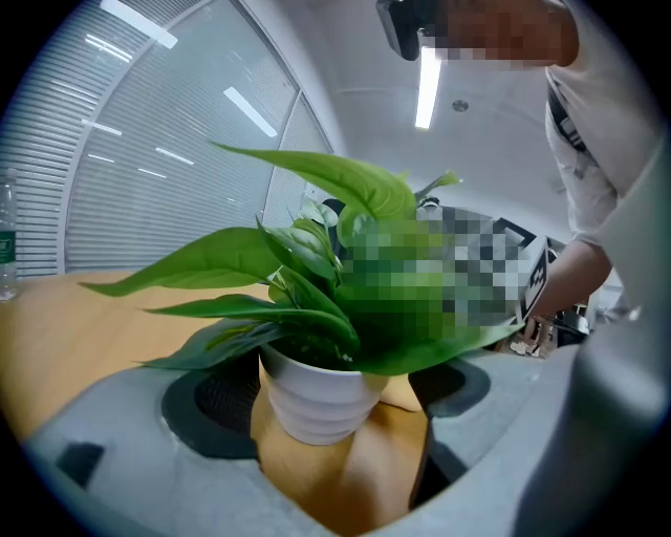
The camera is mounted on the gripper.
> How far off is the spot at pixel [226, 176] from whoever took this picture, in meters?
0.745 meters
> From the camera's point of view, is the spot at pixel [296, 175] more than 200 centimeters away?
Nope
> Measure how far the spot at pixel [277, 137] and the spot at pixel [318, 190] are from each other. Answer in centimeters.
88.6 centimeters
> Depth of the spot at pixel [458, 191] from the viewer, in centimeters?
244.9 centimeters
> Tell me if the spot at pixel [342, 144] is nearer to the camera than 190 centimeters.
Nope
